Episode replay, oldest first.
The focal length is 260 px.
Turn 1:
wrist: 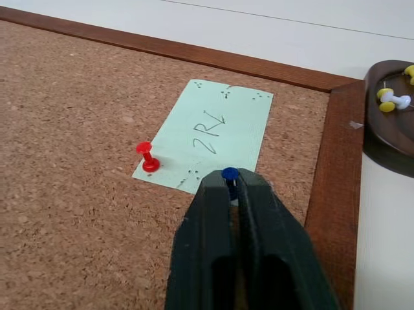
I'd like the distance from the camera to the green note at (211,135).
The green note at (211,135) sits about 0.125 metres away.
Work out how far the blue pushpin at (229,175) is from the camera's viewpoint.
Maybe 0.095 metres.
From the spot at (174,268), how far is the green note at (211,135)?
Close to 0.075 metres.
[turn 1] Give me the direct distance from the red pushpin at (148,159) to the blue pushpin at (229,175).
Around 0.036 metres, point to point.
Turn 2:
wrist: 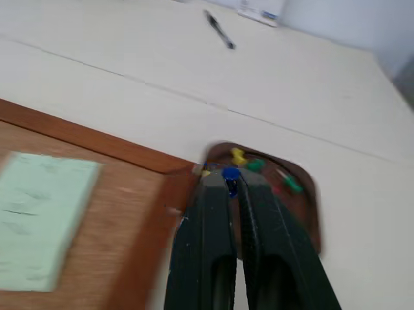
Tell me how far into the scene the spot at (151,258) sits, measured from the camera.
0.131 metres or so.
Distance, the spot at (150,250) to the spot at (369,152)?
Just about 0.272 metres.
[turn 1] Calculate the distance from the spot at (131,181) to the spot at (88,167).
~0.022 metres
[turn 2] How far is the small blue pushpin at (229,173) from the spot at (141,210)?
Around 0.080 metres.
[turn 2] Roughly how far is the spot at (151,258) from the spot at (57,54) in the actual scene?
About 0.259 metres, straight-line.
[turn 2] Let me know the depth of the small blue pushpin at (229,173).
Approximately 0.090 metres.
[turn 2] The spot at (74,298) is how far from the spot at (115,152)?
About 0.092 metres, straight-line.
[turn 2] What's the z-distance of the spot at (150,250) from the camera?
Somewhere near 0.134 metres.
